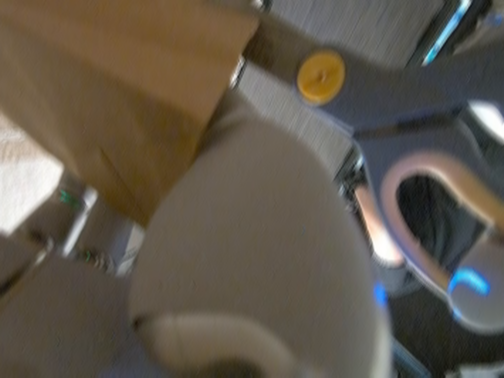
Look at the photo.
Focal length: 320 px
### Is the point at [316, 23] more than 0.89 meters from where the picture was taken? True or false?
true

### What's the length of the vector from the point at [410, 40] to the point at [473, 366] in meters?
1.57

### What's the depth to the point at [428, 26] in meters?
1.74

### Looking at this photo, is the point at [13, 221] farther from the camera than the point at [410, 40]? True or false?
false

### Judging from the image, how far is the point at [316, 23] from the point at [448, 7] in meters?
0.57

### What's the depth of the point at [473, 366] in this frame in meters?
1.89

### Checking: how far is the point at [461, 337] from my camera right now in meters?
1.93

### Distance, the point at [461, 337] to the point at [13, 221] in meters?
2.19

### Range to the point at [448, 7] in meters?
1.70

